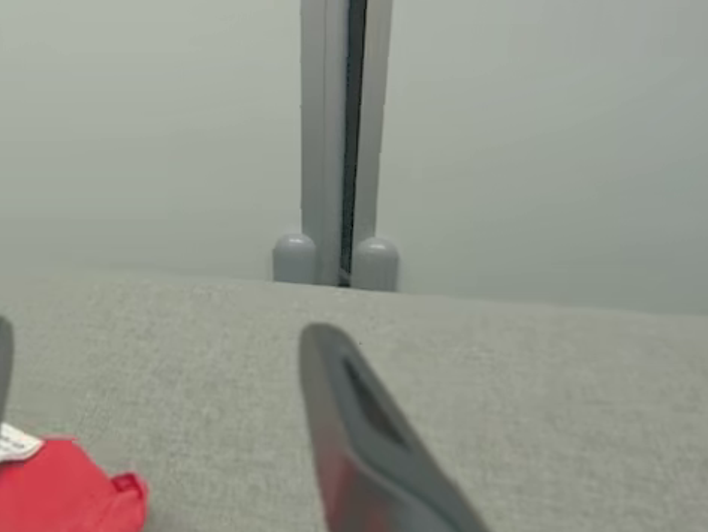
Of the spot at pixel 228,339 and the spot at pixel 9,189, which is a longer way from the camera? the spot at pixel 9,189
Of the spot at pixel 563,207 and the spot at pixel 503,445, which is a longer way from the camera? the spot at pixel 563,207
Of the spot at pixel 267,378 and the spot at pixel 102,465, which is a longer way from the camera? the spot at pixel 267,378
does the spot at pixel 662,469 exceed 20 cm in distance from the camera yes
